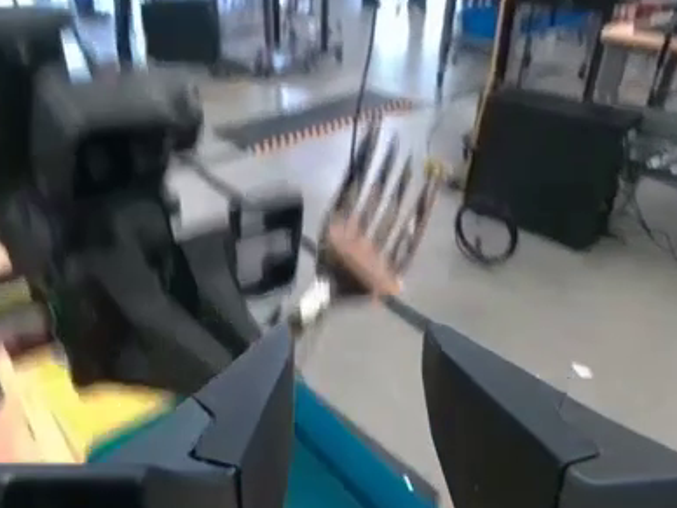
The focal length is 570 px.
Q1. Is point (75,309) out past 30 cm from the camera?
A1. No.

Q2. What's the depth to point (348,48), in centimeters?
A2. 480.1 cm.

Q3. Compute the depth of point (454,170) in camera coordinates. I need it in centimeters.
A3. 299.1 cm.

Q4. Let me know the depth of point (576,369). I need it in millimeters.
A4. 1824 mm.

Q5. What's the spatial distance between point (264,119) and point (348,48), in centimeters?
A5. 164.7 cm.

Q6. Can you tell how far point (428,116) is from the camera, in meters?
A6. 3.681 m.

